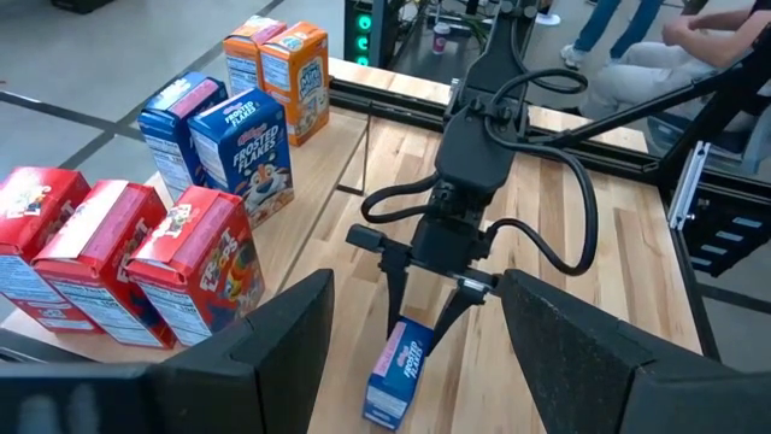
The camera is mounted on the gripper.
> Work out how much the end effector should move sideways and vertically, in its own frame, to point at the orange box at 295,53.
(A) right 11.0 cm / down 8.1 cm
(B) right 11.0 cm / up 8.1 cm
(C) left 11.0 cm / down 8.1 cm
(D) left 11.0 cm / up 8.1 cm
D
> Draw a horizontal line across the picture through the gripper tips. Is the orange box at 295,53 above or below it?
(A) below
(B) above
B
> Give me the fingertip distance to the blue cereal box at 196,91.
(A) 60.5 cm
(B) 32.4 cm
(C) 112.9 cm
B
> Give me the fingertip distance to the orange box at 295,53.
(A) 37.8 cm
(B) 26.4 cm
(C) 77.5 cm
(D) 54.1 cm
A
